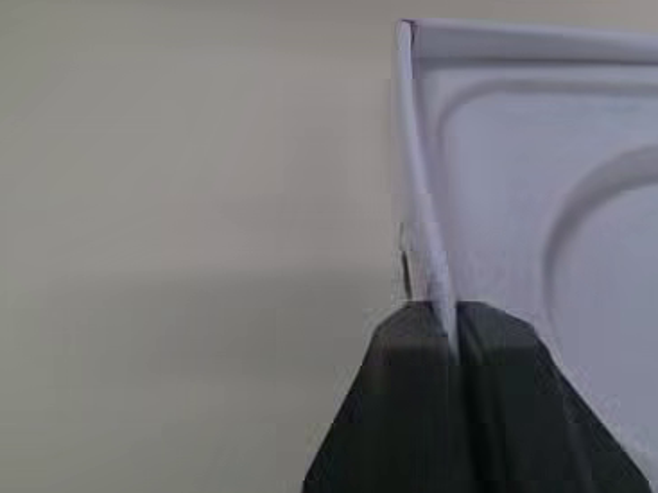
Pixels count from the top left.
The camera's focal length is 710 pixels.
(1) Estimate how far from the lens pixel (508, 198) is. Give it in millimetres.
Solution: Looks like 110mm.
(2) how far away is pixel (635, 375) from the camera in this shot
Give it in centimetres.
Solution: About 10cm from the camera.
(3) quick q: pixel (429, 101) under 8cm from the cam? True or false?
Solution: False.
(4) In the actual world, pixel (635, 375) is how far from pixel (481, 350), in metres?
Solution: Approximately 0.04m.
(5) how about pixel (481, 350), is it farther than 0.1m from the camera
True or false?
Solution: False.
